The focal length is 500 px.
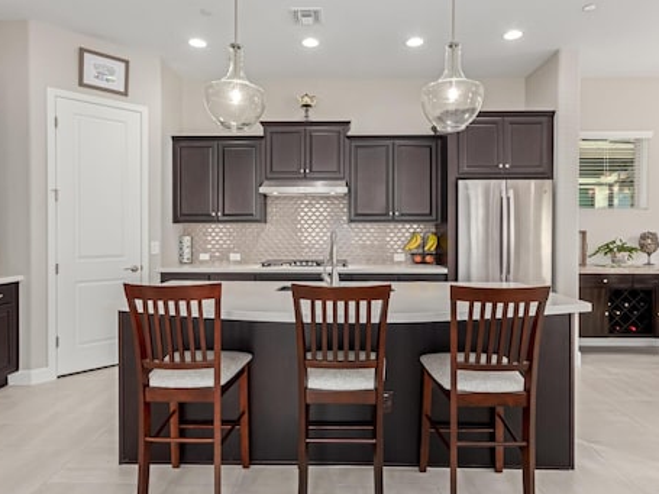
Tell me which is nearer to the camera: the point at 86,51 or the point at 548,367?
the point at 548,367

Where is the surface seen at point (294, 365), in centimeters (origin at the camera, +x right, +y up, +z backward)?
(-19, -65, -277)

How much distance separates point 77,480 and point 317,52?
4.11 metres

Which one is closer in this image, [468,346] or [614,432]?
[468,346]

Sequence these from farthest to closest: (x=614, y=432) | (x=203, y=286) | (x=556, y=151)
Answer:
(x=556, y=151) → (x=614, y=432) → (x=203, y=286)

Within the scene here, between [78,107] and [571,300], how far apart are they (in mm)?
4279

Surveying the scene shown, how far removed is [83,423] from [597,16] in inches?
198

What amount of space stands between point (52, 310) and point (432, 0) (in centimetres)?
407

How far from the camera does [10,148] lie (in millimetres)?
4238

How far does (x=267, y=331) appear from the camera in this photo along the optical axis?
278cm

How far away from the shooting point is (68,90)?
4.45m

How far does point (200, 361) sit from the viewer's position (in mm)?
2298

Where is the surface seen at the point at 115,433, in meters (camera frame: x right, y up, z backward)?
(-1.38, -1.20, -3.26)

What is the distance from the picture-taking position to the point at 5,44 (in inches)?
166

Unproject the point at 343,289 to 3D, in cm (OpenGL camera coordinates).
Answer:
(6, -18, -212)

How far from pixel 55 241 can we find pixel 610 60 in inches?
225

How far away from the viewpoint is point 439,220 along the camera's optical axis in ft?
18.1

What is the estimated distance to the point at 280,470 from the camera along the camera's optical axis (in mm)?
2764

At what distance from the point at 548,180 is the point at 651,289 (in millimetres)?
1712

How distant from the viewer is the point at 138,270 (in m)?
4.95

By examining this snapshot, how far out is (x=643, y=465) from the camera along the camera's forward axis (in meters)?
2.85

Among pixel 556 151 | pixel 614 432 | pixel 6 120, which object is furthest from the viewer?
pixel 556 151
